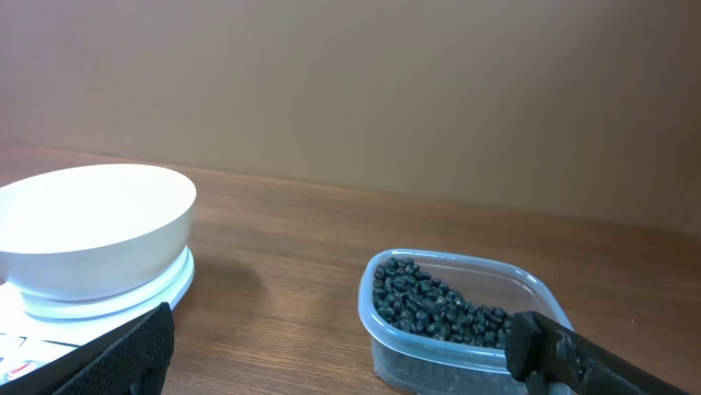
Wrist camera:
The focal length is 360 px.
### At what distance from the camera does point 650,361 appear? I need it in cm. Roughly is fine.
Roughly 34 centimeters.

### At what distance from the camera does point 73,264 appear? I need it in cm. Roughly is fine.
Roughly 25 centimeters.

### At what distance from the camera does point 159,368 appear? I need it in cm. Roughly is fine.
Roughly 9 centimeters.

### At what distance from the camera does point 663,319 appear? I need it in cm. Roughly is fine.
Roughly 39 centimeters.

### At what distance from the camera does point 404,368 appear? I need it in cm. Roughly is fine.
Roughly 26 centimeters.

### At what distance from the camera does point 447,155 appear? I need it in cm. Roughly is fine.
Roughly 60 centimeters.

